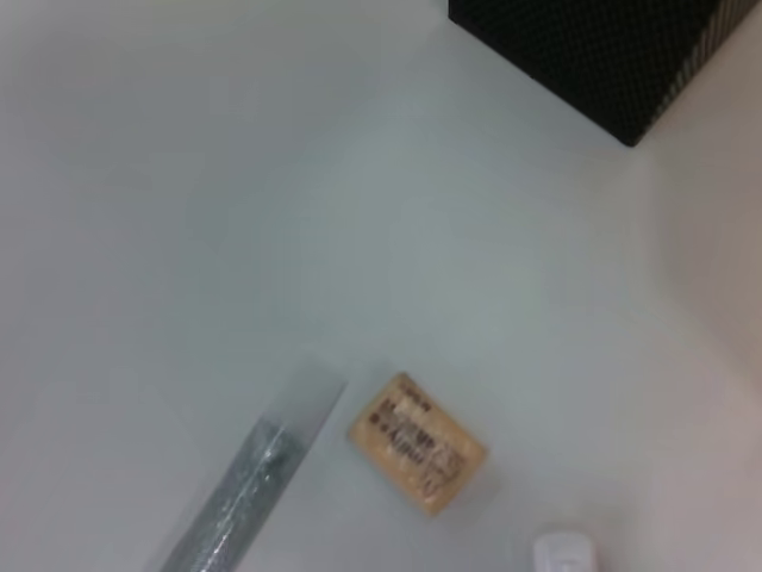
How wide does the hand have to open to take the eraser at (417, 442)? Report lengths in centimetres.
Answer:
2.2 cm
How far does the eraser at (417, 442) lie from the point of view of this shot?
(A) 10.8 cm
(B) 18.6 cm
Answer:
(B) 18.6 cm
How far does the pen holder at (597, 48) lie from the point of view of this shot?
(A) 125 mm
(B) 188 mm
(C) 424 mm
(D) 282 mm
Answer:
(B) 188 mm
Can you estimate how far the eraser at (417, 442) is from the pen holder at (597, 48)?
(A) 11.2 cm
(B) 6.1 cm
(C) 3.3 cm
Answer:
(A) 11.2 cm
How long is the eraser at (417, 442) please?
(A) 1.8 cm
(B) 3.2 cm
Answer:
(B) 3.2 cm
